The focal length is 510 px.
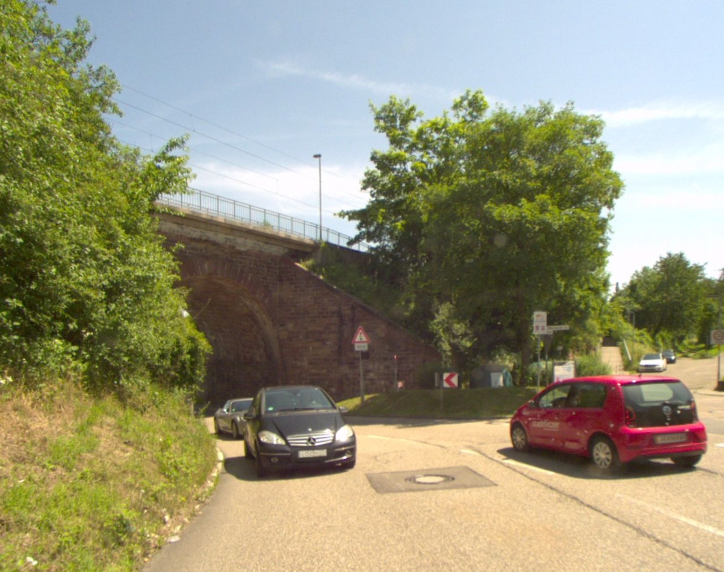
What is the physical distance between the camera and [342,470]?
8381 millimetres

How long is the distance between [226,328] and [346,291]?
9.86m

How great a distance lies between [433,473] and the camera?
346 inches

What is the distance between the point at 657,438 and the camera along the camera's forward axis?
21.0 feet

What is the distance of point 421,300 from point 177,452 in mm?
19993

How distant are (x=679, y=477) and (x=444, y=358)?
769 inches

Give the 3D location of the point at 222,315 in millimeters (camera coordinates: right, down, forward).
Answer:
(-8519, 1919, 31694)

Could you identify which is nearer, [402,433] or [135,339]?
[135,339]

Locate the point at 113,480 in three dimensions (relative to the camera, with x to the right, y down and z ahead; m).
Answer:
(-2.87, 2.22, 5.59)

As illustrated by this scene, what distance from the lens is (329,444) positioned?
334 inches

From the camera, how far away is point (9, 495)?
13.3ft

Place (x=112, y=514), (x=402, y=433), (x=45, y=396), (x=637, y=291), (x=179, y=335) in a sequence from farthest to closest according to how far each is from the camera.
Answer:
(x=637, y=291), (x=402, y=433), (x=179, y=335), (x=45, y=396), (x=112, y=514)

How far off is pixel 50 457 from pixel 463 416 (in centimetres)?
1442

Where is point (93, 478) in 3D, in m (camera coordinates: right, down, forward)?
(-3.01, 2.13, 5.44)

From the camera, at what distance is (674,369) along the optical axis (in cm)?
4560

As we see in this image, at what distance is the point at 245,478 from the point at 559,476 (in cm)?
554

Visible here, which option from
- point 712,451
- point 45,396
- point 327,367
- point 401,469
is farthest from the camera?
point 327,367

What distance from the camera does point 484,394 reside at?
61.4 ft

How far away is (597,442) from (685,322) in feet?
242

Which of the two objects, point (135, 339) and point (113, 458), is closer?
point (113, 458)

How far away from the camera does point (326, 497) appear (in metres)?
7.22

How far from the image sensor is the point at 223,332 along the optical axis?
32907 mm

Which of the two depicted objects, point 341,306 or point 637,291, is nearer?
point 341,306
